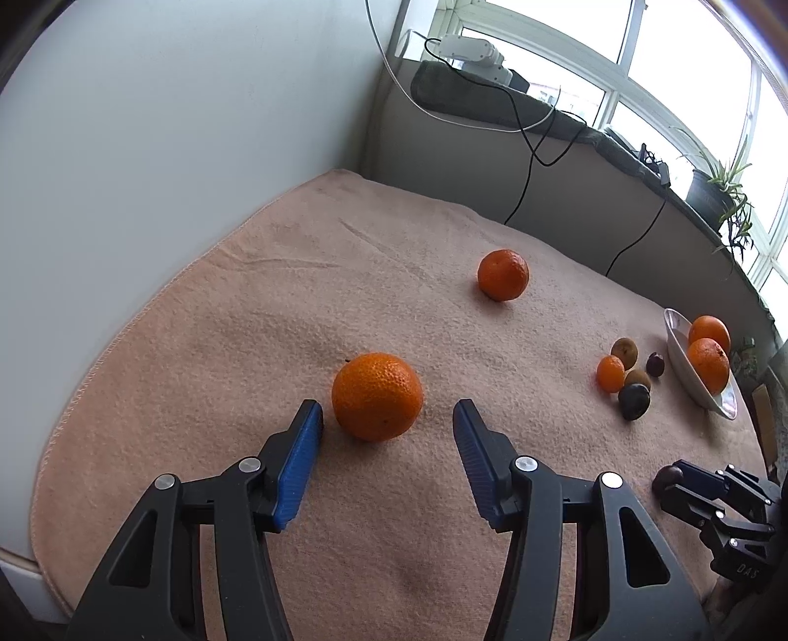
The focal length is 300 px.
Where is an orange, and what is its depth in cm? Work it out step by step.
Location: (377, 396)
Endpoints: (331, 397), (424, 397)
Span in pixels = 424 − 331 = 93 px
Real span ≈ 3.7 cm
Depth = focal length × real span ÷ span in pixels = 300 × 3.7 ÷ 93 = 11.9 cm
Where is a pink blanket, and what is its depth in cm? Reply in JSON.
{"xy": [276, 306], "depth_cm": 16.5}
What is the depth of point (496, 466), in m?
0.075
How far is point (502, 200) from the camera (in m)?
0.451
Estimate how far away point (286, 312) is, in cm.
16.3
